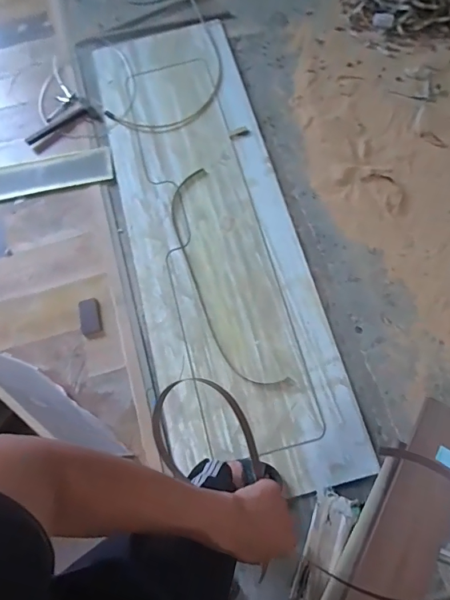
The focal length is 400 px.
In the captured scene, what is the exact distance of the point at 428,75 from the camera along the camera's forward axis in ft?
6.592

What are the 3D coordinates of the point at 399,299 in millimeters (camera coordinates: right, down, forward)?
(690, -1, 1601)

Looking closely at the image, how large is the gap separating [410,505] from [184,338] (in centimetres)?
91.4

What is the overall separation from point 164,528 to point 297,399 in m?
1.132

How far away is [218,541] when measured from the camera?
1.496ft

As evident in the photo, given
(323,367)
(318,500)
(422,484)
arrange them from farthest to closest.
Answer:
(323,367) > (318,500) > (422,484)

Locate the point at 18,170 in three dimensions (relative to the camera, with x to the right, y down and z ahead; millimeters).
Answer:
(-971, -611, 1904)

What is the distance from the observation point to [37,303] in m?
1.712

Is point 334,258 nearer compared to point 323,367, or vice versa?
point 323,367

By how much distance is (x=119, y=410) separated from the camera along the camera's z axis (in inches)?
59.65

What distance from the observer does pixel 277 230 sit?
5.634 feet

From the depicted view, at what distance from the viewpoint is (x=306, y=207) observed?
1748mm

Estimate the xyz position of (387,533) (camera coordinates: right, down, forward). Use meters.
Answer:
(0.415, 0.596, 1.034)

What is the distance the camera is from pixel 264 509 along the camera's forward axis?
0.508m

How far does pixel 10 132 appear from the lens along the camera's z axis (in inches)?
77.72

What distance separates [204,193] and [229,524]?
153.5 cm

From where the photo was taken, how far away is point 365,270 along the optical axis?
5.427 feet

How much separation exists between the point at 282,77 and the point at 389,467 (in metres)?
1.845

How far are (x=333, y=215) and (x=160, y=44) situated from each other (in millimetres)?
1275

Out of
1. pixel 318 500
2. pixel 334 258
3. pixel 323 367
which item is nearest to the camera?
pixel 318 500

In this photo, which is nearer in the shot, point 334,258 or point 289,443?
point 289,443

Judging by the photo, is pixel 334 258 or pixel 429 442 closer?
pixel 429 442

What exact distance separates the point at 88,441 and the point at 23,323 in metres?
0.695
